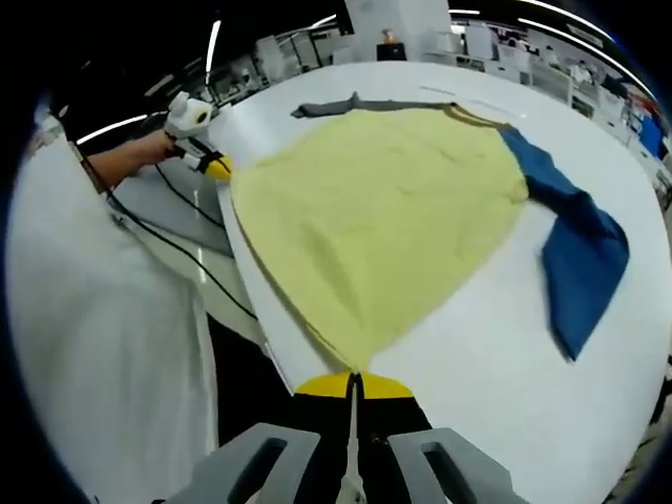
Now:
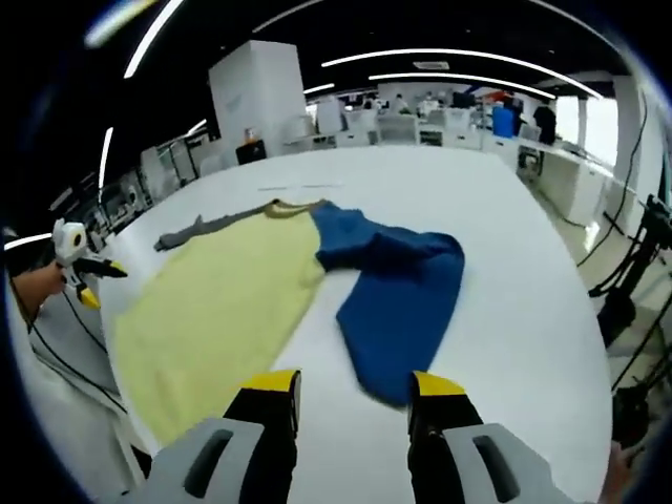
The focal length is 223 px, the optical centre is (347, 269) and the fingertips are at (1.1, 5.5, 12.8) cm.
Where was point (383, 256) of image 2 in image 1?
[582, 215]
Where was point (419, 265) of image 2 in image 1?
[600, 238]
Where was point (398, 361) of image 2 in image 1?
[581, 317]
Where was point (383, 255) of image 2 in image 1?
[583, 214]
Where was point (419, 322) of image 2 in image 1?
[595, 290]
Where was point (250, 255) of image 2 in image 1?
[439, 146]
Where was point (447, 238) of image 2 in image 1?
[617, 227]
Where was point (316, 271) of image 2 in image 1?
[523, 193]
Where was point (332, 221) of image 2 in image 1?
[523, 150]
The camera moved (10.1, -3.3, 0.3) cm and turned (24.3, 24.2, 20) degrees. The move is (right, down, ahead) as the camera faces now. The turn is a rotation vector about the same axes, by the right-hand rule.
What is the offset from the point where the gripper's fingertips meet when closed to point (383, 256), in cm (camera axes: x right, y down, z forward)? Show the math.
Same point in image 1: (582, 215)
Lens distortion: too large to triangulate
Estimated depth: about 23.4 cm
Right of the camera = (x - centre x) * depth / focal length = (383 - 347) * 23.4 / 223 = 3.8 cm
Down from the camera = (y - centre y) * depth / focal length = (256 - 269) * 23.4 / 223 = -1.4 cm
From the fingertips = (right, down, depth) - fingertips = (3.8, -1.4, 23.4) - (1.1, 5.5, 12.8) = (2.7, -6.9, 10.6) cm
If I closed now, would that point be between the fingertips? no
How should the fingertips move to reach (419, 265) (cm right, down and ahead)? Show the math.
Same point in image 1: (600, 238)
Lens distortion: too large to triangulate
Estimated depth: about 21.7 cm
Right of the camera: about 7.3 cm
Down from the camera: about -0.5 cm
From the fingertips = (right, down, depth) - fingertips = (7.3, -0.5, 21.7) - (1.1, 5.5, 12.8) = (6.2, -6.0, 8.9) cm
If I closed now, would that point be between the fingertips? no
